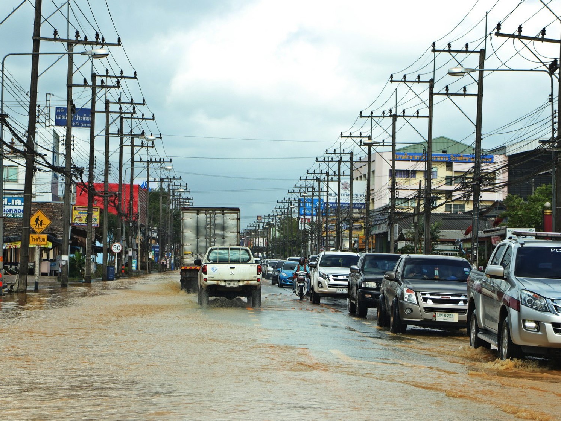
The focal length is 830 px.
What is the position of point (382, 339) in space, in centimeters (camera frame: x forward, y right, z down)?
(1655, 203, 257)

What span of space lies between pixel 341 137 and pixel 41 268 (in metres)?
24.9

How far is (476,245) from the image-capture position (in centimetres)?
3359

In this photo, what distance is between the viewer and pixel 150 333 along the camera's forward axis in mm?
16484

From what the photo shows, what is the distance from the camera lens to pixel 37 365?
1139 cm

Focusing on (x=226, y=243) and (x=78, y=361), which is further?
(x=226, y=243)

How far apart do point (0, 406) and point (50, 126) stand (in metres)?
60.1

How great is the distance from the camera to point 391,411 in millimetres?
8014

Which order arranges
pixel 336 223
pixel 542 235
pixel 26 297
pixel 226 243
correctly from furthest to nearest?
1. pixel 336 223
2. pixel 226 243
3. pixel 26 297
4. pixel 542 235

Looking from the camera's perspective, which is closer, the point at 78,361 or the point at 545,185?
the point at 78,361

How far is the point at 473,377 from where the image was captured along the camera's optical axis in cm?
1076

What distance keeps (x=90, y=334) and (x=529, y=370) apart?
8.60m

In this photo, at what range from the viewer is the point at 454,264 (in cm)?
1957

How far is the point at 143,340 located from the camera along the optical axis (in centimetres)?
1505

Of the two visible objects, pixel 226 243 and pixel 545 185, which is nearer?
pixel 226 243

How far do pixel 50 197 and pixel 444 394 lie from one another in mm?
68318

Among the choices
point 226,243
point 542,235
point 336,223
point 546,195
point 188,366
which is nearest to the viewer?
point 188,366

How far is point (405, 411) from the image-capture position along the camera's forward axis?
7996mm

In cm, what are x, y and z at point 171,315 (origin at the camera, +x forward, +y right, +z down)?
(2201, -289, 279)

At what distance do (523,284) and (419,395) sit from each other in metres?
3.60

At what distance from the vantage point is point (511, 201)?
5185cm

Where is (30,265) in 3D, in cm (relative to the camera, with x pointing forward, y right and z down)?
(5938, -1784, 391)

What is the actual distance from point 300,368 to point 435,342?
20.1ft
